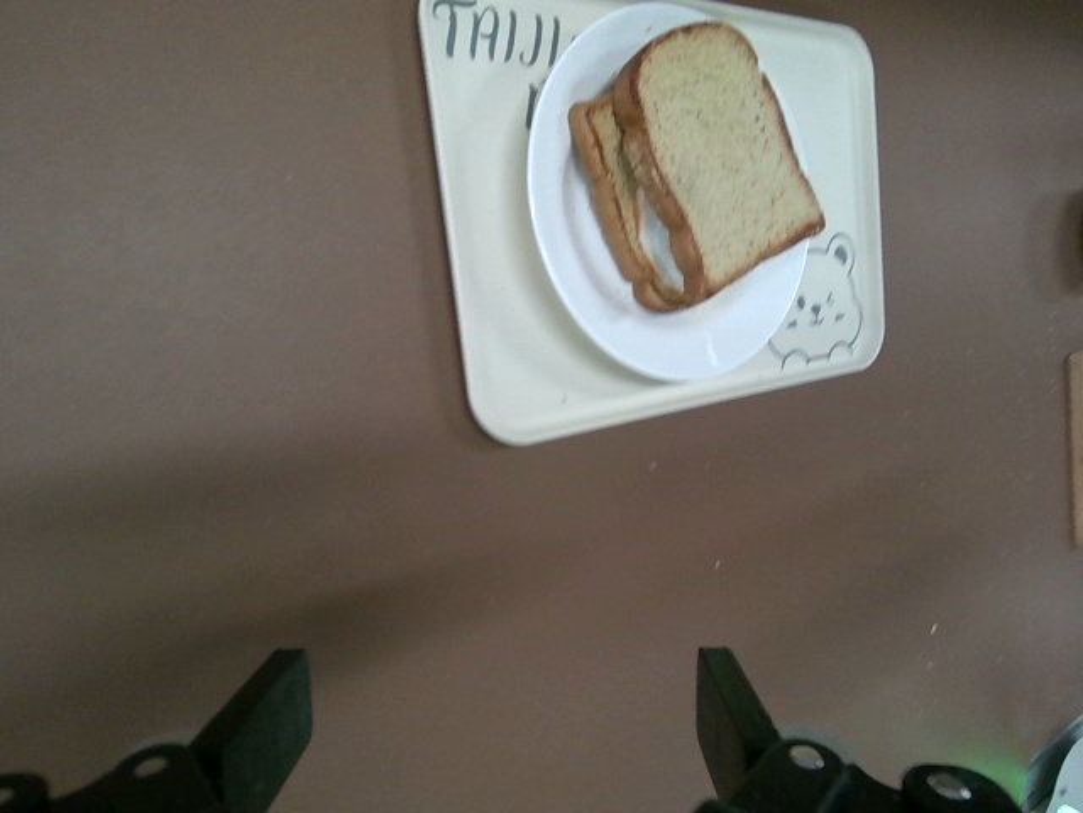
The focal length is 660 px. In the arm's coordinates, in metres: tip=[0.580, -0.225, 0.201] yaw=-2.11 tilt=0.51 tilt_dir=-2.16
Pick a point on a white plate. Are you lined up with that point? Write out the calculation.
White plate: at (698, 342)
Going straight down, the gripper lands at: (339, 501)
Error right in the picture ≈ 0.243 m
Error up in the picture ≈ 0.075 m
Picture right, in the arm's axes = (cos(yaw), sin(yaw)) = (cos(-2.11), sin(-2.11)) = (-0.513, -0.858)
Picture up, in the arm's axes = (-sin(yaw), cos(yaw)) = (0.858, -0.513)
Move = error right × picture right + error up × picture up = 0.243 × (-0.513, -0.858) + 0.075 × (0.858, -0.513) = (-0.060, -0.247) m
New position = tip + move = (0.580, -0.225) + (-0.060, -0.247) = (0.520, -0.472) m
Distance to move = √((-0.060)² + (-0.247)²) = 0.254 m
Lined up (within 0.02 m)? 0.254 ≥ 0.02, so no
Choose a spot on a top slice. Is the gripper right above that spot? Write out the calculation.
Top slice: at (708, 148)
Going straight down, the gripper lands at: (339, 501)
Error right in the picture ≈ 0.210 m
Error up in the picture ≈ 0.189 m
Picture right, in the arm's axes = (cos(yaw), sin(yaw)) = (cos(-2.11), sin(-2.11)) = (-0.513, -0.858)
Picture up, in the arm's axes = (-sin(yaw), cos(yaw)) = (0.858, -0.513)
Move = error right × picture right + error up × picture up = 0.210 × (-0.513, -0.858) + 0.189 × (0.858, -0.513) = (0.054, -0.277) m
New position = tip + move = (0.580, -0.225) + (0.054, -0.277) = (0.634, -0.502) m
Distance to move = √(0.054² + (-0.277)²) = 0.282 m
Lined up (within 0.02 m)? 0.282 ≥ 0.02, so no
